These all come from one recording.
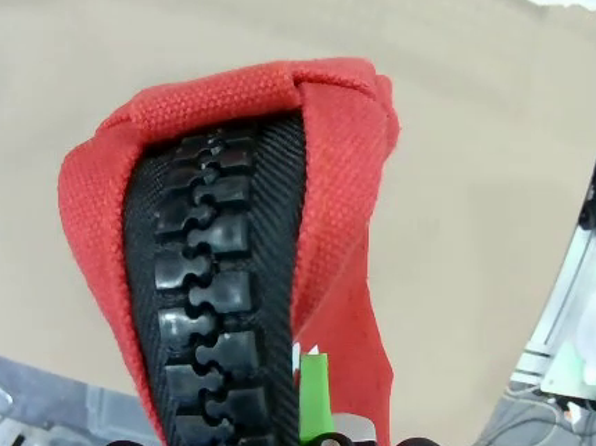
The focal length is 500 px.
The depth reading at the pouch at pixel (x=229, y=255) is 66 millimetres.
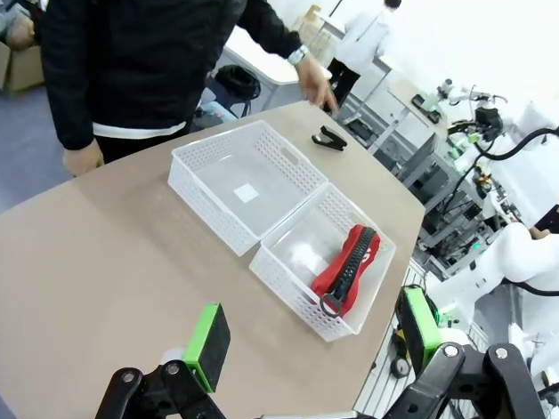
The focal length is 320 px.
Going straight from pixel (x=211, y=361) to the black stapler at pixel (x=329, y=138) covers 950 millimetres.
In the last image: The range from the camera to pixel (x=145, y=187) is 539 millimetres.
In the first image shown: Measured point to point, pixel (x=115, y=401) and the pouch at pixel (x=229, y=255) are 1584 millimetres apart.
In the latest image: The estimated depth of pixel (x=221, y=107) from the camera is 1700 millimetres.
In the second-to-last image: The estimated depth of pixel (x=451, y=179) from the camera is 400 millimetres.
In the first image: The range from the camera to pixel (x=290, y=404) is 68 millimetres.
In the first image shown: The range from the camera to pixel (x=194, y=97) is 81 millimetres.
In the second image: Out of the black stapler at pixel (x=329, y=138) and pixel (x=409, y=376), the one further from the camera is the black stapler at pixel (x=329, y=138).
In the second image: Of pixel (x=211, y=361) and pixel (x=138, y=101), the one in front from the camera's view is pixel (x=211, y=361).
